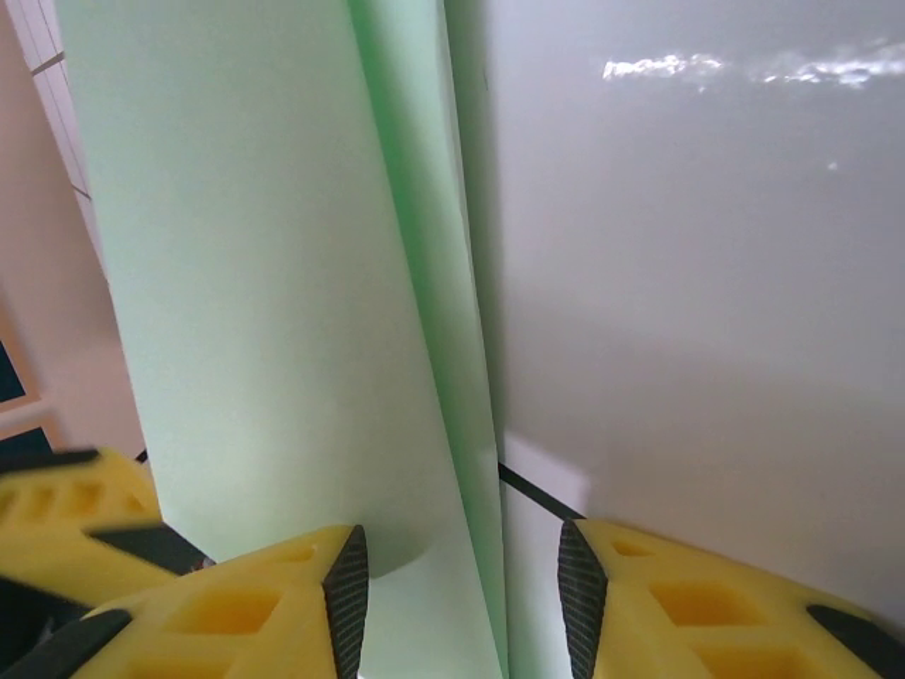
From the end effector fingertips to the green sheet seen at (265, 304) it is 5.2 centimeters.
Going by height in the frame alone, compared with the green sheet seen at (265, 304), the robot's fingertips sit lower.
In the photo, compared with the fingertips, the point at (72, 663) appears lower.
